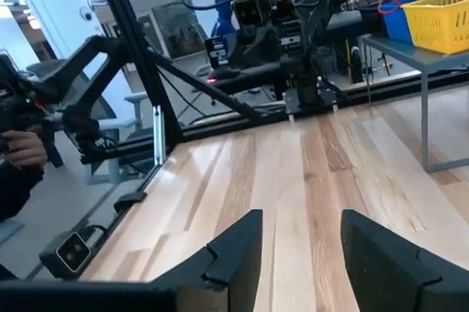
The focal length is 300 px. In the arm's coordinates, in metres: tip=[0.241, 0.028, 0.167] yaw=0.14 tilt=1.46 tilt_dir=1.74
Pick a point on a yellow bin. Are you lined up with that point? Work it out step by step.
Yellow bin: at (456, 26)
Spot straight below the gripper: below the image
Offset right in the image ≈ 0.204 m
Offset up in the image ≈ 0.291 m
Image right, in the arm's axes = (cos(yaw), sin(yaw)) = (cos(0.14), sin(0.14)) = (0.990, 0.140)
Image up, in the arm's axes = (-sin(yaw), cos(yaw)) = (-0.140, 0.990)
Move = offset right × image right + offset up × image up = 0.204 × (0.990, 0.140) + 0.291 × (-0.140, 0.990) = (0.161, 0.317) m
Goal = tip + move = (0.241, 0.028) + (0.161, 0.317) = (0.402, 0.345) m
Distance to move = √(0.161² + 0.317²) = 0.356 m
Lined up (within 0.02 m)? 0.356 ≥ 0.02, so no
